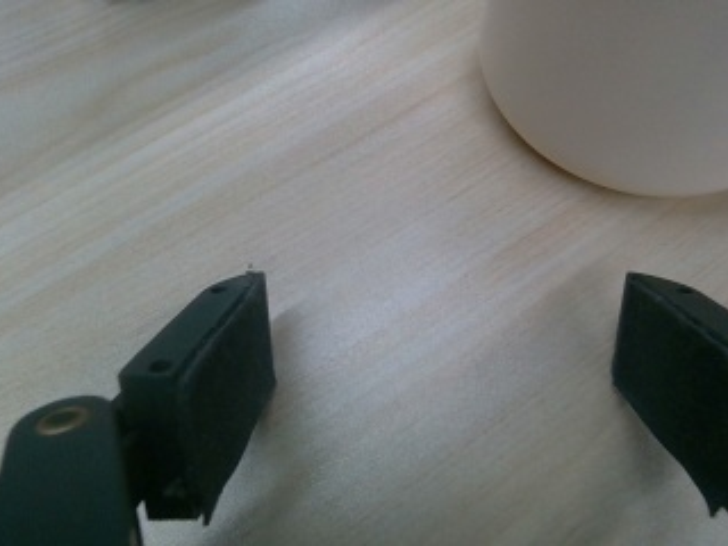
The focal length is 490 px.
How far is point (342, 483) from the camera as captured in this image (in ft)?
0.317

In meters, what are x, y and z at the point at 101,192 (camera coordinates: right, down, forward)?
(-0.065, -0.020, 0.125)

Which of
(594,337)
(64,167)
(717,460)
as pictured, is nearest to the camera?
(717,460)

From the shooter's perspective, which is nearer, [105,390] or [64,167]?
[105,390]

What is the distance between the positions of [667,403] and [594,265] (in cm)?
4.4

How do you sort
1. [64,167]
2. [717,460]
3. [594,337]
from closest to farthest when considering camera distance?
[717,460], [594,337], [64,167]

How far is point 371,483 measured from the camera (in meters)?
0.097

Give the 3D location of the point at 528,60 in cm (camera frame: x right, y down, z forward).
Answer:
(3.6, -4.6, 10.5)

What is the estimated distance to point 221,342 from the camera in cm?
7.1

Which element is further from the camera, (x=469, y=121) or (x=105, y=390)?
(x=469, y=121)

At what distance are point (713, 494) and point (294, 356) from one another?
77mm

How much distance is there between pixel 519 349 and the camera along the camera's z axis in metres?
0.105

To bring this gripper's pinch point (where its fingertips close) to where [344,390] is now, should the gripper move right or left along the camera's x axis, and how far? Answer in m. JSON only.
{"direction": "left", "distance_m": 0.021}

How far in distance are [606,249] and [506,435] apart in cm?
5.0

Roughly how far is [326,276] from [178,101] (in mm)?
66

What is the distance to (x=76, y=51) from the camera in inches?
5.65

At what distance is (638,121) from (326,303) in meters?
0.075

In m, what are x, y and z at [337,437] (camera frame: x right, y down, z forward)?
(-0.005, 0.033, 0.100)

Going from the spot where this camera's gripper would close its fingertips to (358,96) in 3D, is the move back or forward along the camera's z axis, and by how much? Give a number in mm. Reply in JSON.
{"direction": "forward", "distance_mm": 22}

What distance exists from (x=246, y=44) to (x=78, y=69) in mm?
47

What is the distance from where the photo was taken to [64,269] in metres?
0.117

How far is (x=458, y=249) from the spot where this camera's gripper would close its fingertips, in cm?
1.4

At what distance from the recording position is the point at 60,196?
0.125m

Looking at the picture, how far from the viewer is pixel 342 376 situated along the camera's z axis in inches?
4.12

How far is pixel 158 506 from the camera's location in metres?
0.065

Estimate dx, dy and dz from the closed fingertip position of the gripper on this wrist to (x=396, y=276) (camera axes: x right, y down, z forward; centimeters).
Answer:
(-0.9, -0.6, 0.1)
